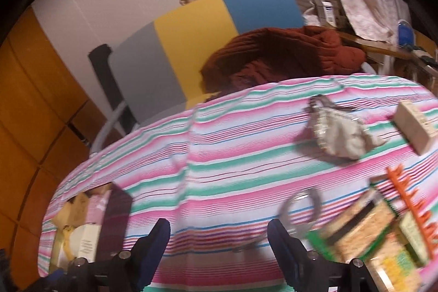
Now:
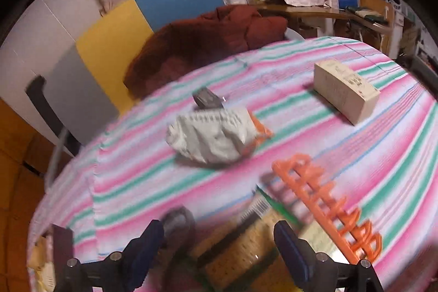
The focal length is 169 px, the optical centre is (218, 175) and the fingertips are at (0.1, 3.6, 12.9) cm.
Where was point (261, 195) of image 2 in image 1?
[375, 190]
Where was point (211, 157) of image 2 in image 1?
[343, 152]
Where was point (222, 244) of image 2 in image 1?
[353, 222]
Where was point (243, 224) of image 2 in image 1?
[366, 208]
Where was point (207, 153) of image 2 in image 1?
[340, 148]
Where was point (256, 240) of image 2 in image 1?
[375, 222]
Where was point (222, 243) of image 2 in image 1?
[352, 221]
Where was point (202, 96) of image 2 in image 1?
[323, 101]
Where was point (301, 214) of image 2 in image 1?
[398, 208]
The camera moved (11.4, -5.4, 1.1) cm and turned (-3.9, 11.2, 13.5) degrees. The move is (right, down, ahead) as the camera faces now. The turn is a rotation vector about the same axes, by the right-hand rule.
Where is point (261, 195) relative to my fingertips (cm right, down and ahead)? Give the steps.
In image 1: (375, 190)
Lens distortion: too large to triangulate
Depth by eye ~ 15.7 cm
Right of the camera ~ 4.2 cm
Down from the camera ~ 1.9 cm
From the fingertips = (right, down, depth) - fingertips = (4.2, 1.9, 15.7) - (0.1, 3.6, 12.9) = (4.1, -1.7, 2.8) cm
Between the fingers? no
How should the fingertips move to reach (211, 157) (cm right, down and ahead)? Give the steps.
In image 1: (343, 152)
Lens distortion: too large to triangulate
Depth by eye ~ 17.5 cm
Right of the camera = (x - centre x) * depth / focal length = (211 - 218) * 17.5 / 169 = -0.7 cm
Down from the camera = (y - centre y) * depth / focal length = (157 - 175) * 17.5 / 169 = -1.9 cm
From the fingertips = (right, down, depth) - fingertips = (-0.7, -1.9, 17.5) - (0.1, 3.6, 12.9) = (-0.8, -5.5, 4.6) cm
Between the fingers? no
